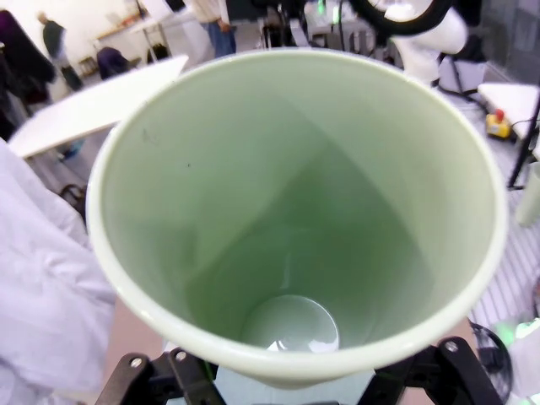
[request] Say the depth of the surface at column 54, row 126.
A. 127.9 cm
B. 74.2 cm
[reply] A. 127.9 cm
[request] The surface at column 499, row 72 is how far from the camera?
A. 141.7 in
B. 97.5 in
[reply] B. 97.5 in
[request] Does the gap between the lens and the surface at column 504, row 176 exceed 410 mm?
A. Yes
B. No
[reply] A. Yes
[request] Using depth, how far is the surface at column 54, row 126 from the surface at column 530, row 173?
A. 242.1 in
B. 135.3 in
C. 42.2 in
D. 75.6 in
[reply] D. 75.6 in
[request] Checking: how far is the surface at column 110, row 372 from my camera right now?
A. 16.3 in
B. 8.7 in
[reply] A. 16.3 in
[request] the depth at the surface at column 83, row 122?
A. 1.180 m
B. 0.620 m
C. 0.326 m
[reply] A. 1.180 m
